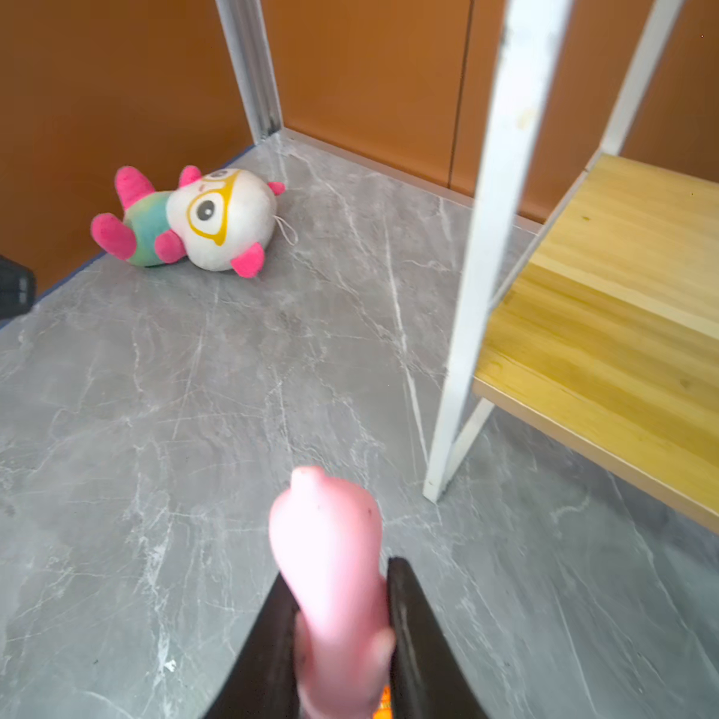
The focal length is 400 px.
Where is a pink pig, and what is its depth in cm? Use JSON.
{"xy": [325, 530], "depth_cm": 8.2}
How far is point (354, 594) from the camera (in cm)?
7.7
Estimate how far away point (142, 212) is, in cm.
44.8
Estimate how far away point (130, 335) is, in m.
0.433
